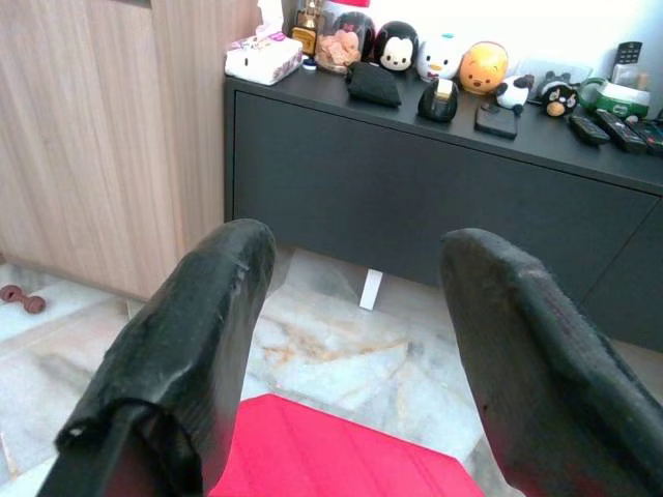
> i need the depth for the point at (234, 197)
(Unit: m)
~0.927m
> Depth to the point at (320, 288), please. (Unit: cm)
~119.3cm
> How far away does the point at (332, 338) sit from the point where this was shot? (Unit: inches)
~41.7in
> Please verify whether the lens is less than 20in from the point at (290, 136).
no
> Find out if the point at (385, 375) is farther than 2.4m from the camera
no
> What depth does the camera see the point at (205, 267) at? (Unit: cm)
~6.8cm
